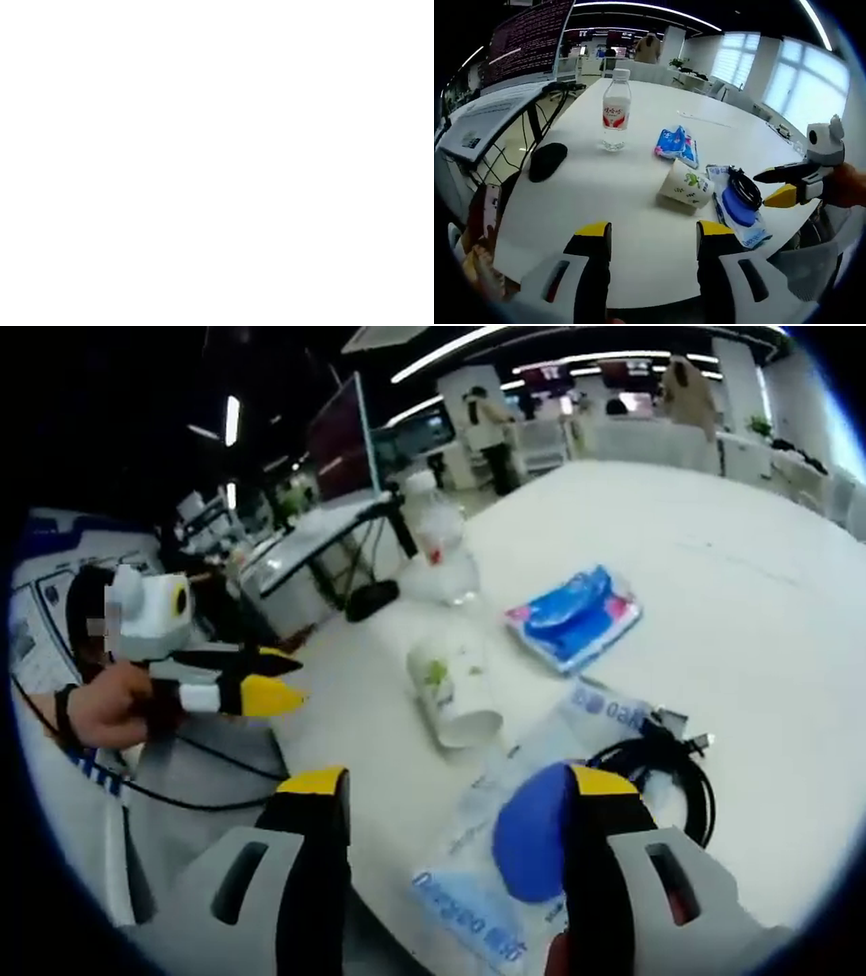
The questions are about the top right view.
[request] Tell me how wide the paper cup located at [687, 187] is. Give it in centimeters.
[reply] 5.5 cm.
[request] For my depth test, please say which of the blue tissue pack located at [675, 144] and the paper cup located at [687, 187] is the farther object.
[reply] The blue tissue pack.
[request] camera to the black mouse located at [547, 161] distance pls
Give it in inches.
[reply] 8.5 in.
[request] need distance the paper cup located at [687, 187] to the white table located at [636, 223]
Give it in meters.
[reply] 0.094 m.
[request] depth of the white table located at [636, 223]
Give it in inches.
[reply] 7.9 in.
